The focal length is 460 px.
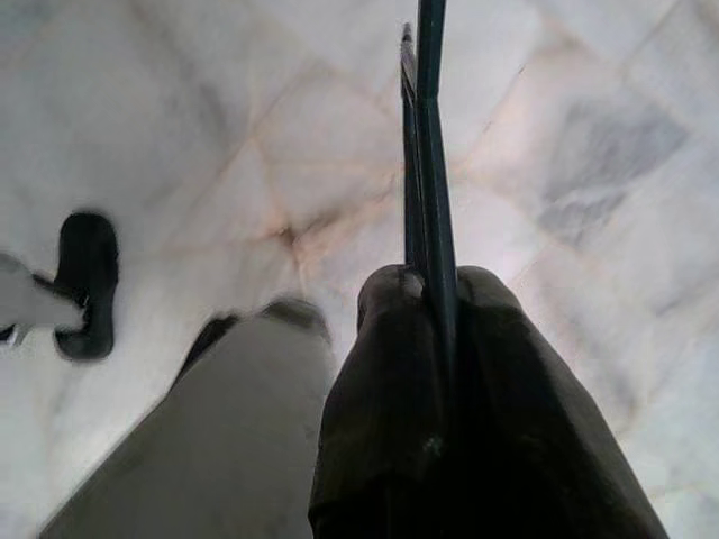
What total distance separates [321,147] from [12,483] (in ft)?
1.90

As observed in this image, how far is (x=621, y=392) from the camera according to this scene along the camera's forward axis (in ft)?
2.15

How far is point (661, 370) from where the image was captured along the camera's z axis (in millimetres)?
661

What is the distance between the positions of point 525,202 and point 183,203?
461mm

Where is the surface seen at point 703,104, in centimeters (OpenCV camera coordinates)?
(50.6, -22.9, 66.0)

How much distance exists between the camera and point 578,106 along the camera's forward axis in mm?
637

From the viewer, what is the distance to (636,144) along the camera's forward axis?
0.65 meters

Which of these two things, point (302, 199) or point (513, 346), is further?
point (302, 199)

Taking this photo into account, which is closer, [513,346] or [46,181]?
[513,346]

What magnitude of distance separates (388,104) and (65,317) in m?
0.47

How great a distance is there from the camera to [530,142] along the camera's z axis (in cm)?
63.0

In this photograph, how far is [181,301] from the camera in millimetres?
584

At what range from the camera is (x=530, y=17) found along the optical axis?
0.63m

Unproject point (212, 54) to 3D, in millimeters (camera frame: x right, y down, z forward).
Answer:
(-189, -268, 583)

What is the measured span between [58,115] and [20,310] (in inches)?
10.41

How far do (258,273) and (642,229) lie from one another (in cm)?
54.9

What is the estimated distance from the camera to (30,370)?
0.57m

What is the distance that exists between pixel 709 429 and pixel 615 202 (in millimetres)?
372

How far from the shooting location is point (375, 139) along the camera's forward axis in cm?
60.5

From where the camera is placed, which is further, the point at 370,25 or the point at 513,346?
the point at 370,25

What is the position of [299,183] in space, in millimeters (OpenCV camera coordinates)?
(-78, -103, 596)
